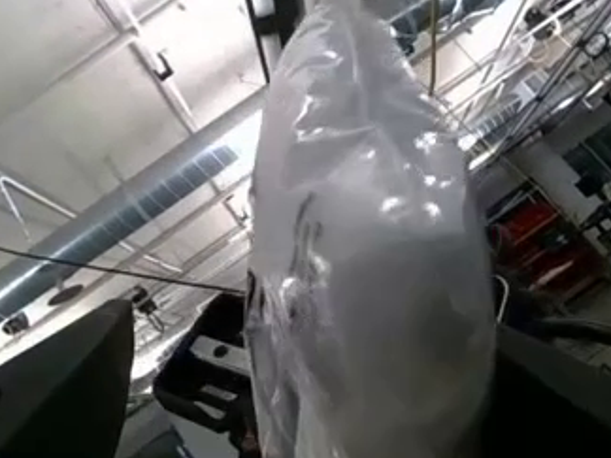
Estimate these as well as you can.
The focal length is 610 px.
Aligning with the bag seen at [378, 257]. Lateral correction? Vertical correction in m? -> right: 0.008, up: 0.026
